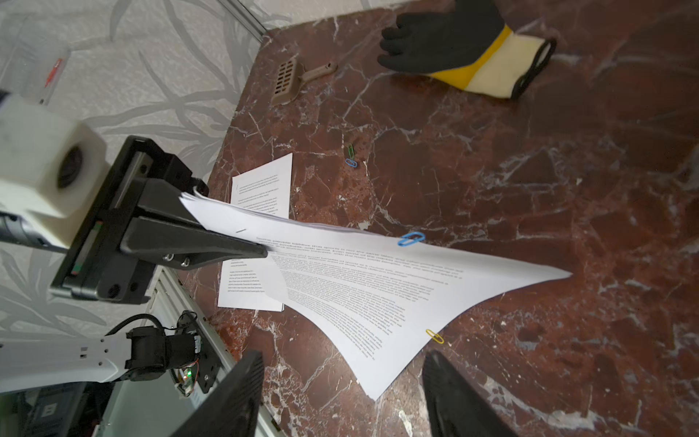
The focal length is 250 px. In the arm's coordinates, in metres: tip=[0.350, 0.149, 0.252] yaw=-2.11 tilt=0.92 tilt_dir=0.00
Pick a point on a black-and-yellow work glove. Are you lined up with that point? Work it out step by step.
Black-and-yellow work glove: at (462, 47)
Where the gripper would land if lowered straight down: (459, 320)
Error right in the image ≈ 0.048 m
Error up in the image ≈ 0.320 m
Image right, in the arm's axes = (cos(yaw), sin(yaw)) = (cos(-2.11), sin(-2.11)) = (-0.513, -0.858)
Image up, in the arm's axes = (-sin(yaw), cos(yaw)) = (0.858, -0.513)
Move = error right · image right + error up · image up = 0.048 · (-0.513, -0.858) + 0.320 · (0.858, -0.513) = (0.250, -0.205) m
Goal = tip + move = (0.350, 0.149) + (0.250, -0.205) = (0.600, -0.056) m
Distance to move = √(0.250² + (-0.205)²) = 0.323 m
Lined up (within 0.02 m)? 0.323 ≥ 0.02, so no
